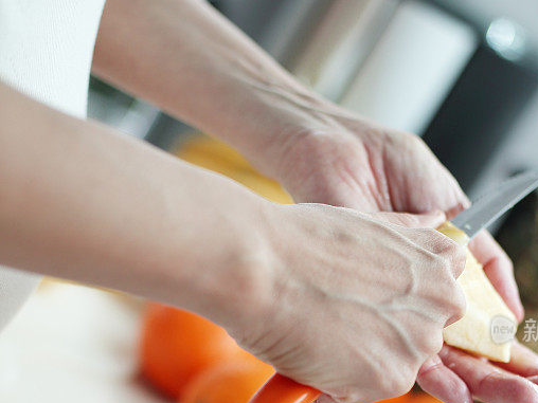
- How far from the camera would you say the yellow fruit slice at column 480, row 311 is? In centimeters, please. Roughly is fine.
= 60
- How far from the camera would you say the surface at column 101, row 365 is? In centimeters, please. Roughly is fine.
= 90
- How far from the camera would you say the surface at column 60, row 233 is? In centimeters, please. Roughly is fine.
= 46
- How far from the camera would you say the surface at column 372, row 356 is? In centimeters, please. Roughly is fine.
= 52
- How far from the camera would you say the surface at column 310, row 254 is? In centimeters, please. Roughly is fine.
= 50
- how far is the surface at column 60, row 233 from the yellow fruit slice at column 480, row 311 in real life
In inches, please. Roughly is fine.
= 8
